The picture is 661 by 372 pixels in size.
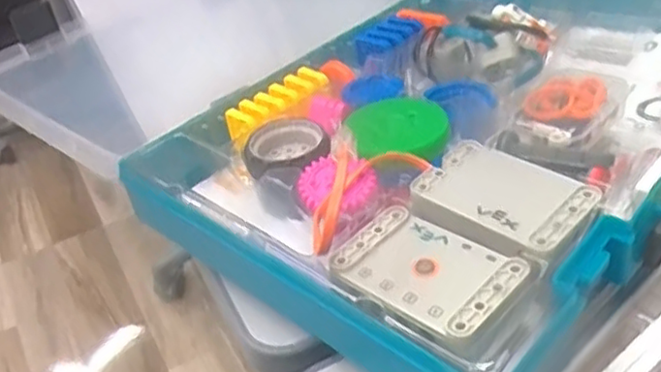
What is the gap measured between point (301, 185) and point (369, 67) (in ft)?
0.479

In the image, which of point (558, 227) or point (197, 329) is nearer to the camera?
point (558, 227)

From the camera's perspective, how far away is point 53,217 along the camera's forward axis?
4.600 feet

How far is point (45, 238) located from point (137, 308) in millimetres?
264

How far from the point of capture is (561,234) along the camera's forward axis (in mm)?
291

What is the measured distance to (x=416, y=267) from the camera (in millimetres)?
288

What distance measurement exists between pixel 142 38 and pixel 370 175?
38.3cm

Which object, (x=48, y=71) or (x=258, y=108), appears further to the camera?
(x=48, y=71)

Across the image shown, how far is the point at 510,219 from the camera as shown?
30.0 cm

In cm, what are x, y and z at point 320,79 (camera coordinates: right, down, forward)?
(-0.7, -7.1, 45.0)

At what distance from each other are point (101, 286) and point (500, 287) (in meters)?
1.044

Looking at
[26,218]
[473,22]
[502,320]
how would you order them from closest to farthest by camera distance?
[502,320] < [473,22] < [26,218]

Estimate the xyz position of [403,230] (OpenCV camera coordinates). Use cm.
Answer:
(3.4, 2.0, 31.0)

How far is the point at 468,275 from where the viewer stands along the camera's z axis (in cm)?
27.9

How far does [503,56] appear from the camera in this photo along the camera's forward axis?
1.398ft

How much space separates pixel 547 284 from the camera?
271mm

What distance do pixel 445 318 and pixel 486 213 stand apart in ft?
0.203

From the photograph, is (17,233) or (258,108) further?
(17,233)

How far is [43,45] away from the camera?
1.930ft

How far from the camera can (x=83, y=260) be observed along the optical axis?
4.045 feet

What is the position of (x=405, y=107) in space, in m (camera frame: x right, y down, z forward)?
(0.043, -0.045, 0.387)

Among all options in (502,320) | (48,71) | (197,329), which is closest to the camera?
(502,320)

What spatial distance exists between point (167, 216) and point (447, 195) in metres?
0.162
